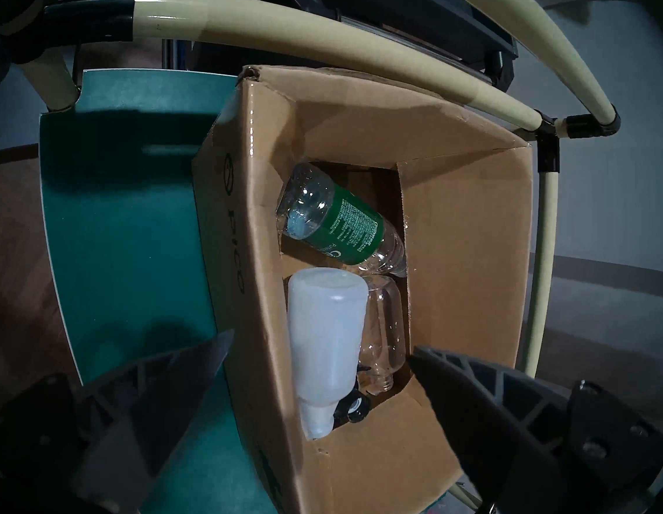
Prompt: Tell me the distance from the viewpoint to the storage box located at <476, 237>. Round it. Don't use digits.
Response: ten inches

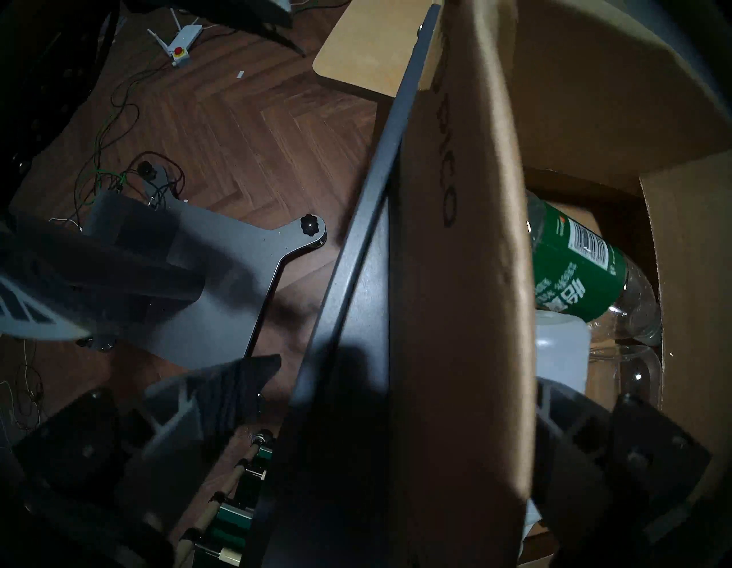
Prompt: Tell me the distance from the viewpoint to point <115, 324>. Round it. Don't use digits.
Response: thirty-five inches

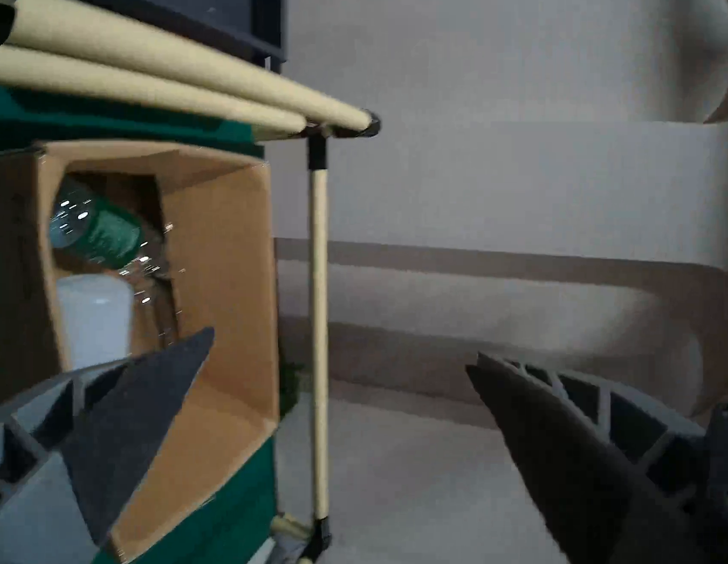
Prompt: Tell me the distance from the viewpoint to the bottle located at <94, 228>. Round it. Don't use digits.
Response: thirteen inches

